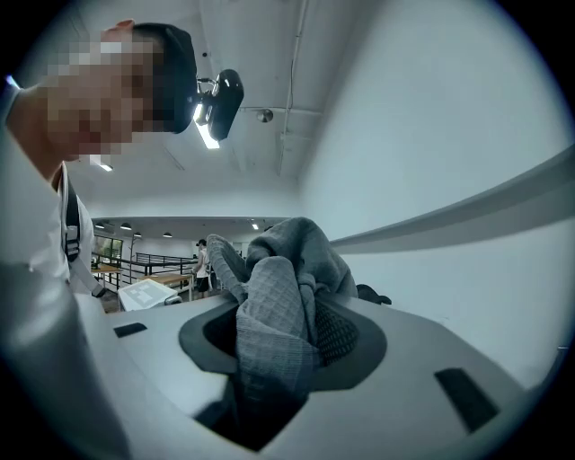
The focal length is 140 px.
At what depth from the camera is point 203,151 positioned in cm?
239.6

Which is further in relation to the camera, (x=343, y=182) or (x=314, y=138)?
(x=314, y=138)

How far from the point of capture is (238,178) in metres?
2.942

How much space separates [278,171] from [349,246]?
2.260 meters

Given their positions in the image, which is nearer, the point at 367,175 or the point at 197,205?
the point at 367,175

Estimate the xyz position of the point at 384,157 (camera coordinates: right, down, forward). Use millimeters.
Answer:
(575, -392, 627)

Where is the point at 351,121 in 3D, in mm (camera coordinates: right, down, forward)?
(551, -843, 873)

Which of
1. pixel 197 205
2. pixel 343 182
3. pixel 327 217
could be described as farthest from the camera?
pixel 197 205

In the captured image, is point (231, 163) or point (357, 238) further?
point (231, 163)

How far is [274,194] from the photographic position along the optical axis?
2.930 m

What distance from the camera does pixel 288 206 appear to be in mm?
2902

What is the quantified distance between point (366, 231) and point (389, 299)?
1.472ft

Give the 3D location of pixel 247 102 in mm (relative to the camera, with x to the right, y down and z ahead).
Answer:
(-477, -1630, 1404)

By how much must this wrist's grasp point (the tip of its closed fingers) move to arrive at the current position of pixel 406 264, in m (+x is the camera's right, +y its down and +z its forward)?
(0.735, 0.176, 0.522)

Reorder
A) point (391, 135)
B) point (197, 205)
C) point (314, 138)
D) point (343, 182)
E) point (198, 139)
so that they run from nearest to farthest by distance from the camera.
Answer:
point (391, 135) → point (343, 182) → point (314, 138) → point (198, 139) → point (197, 205)

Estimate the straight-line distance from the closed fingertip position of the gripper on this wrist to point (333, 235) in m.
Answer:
1.335

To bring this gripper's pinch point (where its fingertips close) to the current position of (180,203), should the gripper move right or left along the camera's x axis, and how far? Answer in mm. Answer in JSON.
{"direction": "left", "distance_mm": 2432}

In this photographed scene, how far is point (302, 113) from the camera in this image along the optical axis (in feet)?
4.697

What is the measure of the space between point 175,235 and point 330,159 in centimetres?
576.8

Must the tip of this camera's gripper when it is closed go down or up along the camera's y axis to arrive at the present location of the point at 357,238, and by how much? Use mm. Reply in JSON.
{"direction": "down", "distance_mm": 63}

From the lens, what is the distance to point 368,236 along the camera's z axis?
1.006 m

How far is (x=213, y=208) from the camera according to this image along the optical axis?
2777 millimetres

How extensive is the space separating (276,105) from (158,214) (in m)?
3.459

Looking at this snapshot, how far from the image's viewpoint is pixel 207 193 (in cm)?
282.9

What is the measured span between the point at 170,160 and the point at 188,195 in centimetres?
97.8

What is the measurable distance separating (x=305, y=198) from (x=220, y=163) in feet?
6.903

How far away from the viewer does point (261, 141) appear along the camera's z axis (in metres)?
2.170
